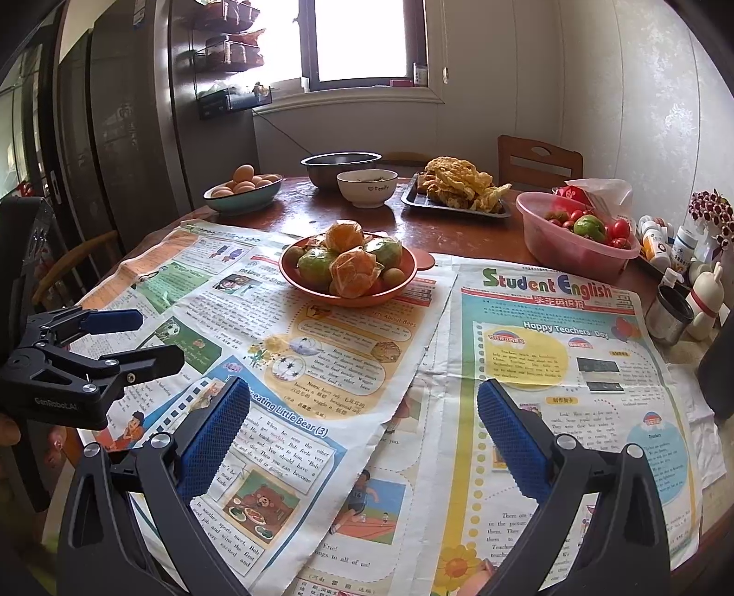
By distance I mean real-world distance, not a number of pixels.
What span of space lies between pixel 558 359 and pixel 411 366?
0.138m

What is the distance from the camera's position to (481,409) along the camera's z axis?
10.6cm

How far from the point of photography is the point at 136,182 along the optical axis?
733 mm

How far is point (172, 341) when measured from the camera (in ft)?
0.788

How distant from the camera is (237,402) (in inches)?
3.82

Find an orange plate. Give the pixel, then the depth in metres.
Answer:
(292,280), 0.295 metres

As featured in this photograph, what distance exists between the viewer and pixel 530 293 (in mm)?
286

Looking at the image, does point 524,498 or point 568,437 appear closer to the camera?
point 568,437

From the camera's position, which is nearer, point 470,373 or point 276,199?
point 470,373

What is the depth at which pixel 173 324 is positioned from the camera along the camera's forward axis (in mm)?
262

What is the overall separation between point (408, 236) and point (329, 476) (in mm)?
340

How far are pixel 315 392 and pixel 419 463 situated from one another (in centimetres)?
9.2

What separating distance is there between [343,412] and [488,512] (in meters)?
0.120

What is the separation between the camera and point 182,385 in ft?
0.653

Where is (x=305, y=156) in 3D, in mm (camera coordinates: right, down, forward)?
(-296, -690, 1247)

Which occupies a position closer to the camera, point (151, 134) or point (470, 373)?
point (470, 373)

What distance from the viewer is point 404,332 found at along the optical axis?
25.0 centimetres

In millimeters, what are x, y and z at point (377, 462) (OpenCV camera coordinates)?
(7, 103, 156)
